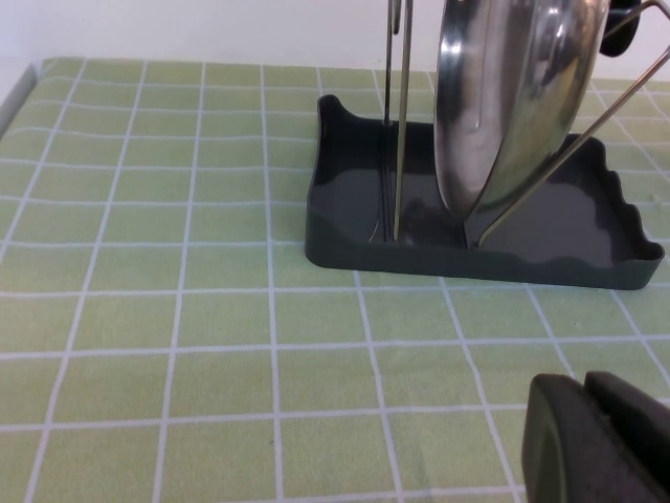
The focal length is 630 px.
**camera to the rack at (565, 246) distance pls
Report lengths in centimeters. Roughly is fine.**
Roughly 40 centimeters.

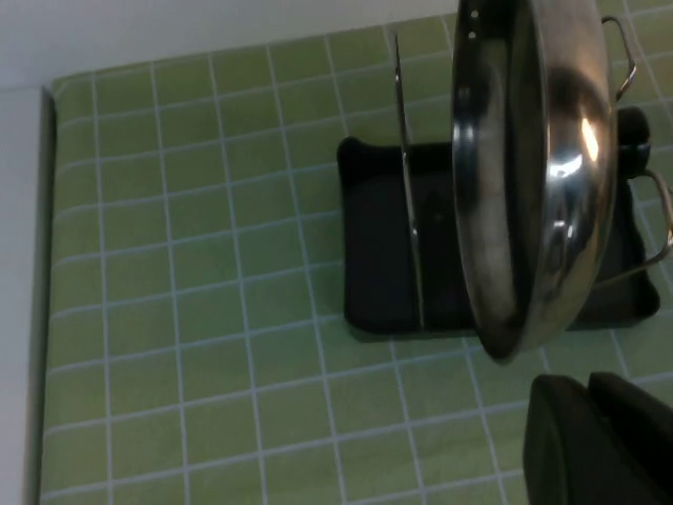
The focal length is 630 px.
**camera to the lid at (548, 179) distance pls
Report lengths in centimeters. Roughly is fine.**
Roughly 25 centimeters.

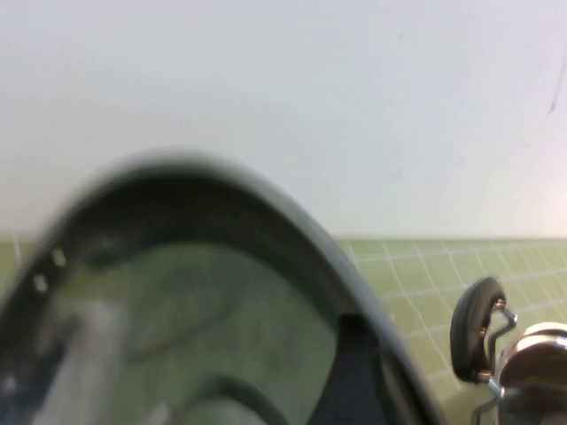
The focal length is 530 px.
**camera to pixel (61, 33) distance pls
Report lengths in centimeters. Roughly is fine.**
Roughly 27 centimeters.

